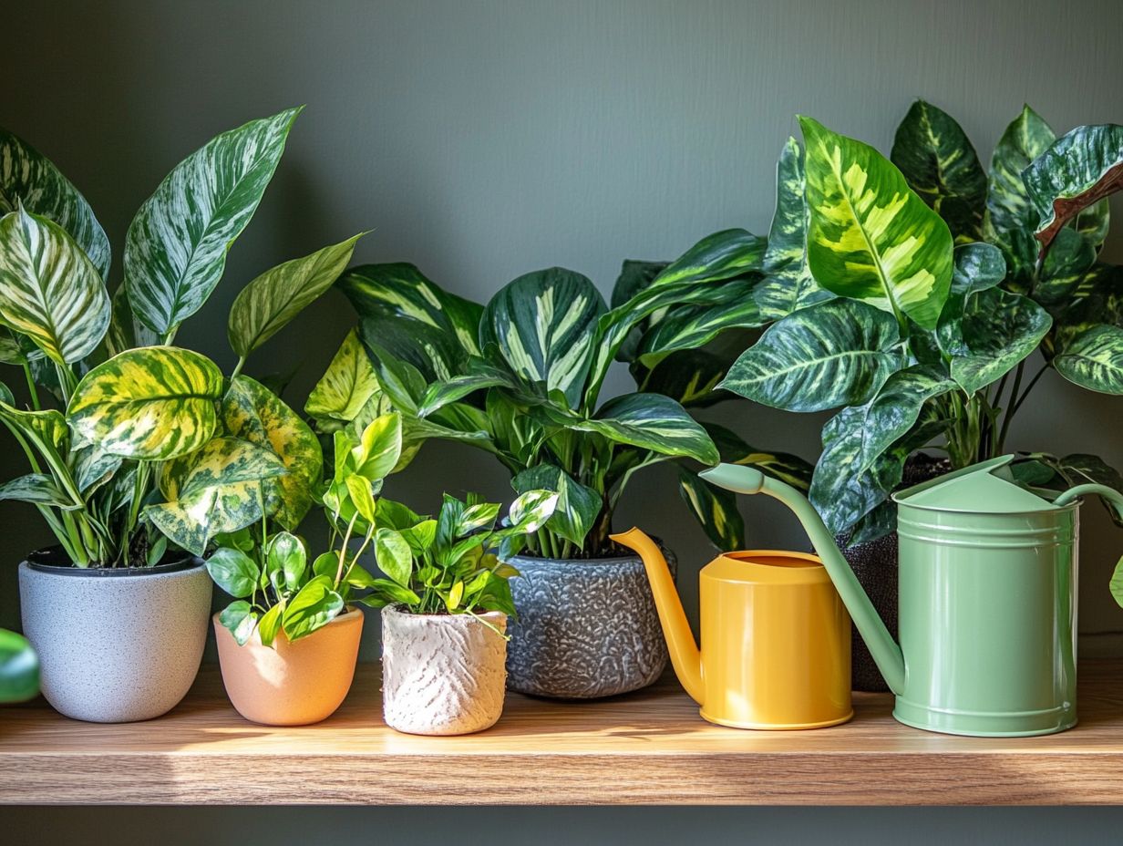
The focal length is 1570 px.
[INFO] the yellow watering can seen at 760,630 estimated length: 22.0cm.
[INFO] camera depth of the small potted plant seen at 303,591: 113.9cm.
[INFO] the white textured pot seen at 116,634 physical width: 13.8cm.
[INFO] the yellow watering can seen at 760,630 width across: 14.5cm.
